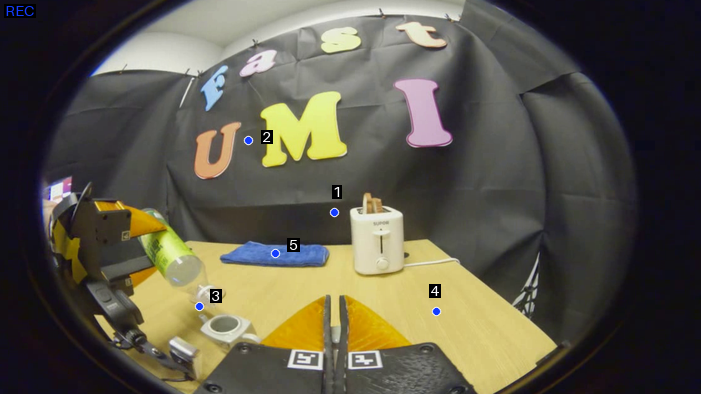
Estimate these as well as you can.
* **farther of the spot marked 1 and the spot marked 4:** spot marked 1
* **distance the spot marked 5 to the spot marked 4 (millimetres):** 535
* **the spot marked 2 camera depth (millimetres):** 834
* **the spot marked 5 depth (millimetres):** 629
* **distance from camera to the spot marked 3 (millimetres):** 283
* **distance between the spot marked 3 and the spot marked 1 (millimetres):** 571
